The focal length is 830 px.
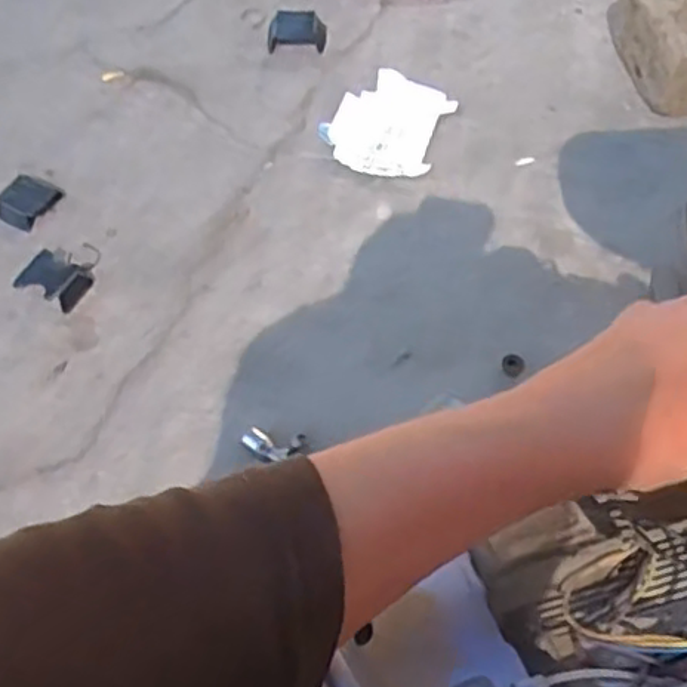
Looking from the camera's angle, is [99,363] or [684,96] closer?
[99,363]

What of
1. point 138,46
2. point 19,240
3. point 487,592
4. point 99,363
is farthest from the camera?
point 138,46

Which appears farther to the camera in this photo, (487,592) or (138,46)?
(138,46)

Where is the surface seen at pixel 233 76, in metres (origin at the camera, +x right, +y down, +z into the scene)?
(-0.165, -0.400, 1.271)

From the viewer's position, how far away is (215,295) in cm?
106.6

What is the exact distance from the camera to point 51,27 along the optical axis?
4.365 ft

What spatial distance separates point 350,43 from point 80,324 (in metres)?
0.606

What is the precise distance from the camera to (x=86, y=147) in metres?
1.200

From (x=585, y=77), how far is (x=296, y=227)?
48.9 cm

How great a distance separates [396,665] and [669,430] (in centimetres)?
12.5

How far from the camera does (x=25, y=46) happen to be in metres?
1.313

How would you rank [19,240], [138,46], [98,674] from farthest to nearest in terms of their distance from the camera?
[138,46], [19,240], [98,674]

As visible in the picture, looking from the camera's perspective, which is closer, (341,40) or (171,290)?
(171,290)

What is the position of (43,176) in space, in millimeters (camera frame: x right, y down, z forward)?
(-412, -229, 1174)

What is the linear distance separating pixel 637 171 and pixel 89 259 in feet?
2.395

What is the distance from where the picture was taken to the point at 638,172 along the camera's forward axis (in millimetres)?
1103

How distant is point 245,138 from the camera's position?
47.41 inches

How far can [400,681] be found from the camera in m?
0.284

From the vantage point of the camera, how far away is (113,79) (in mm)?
1272

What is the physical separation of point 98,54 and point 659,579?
3.970 ft

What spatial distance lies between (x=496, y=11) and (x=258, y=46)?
0.374 m

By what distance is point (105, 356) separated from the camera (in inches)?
40.05

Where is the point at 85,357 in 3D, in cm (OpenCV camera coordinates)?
(-31.0, 1.7, 101.6)
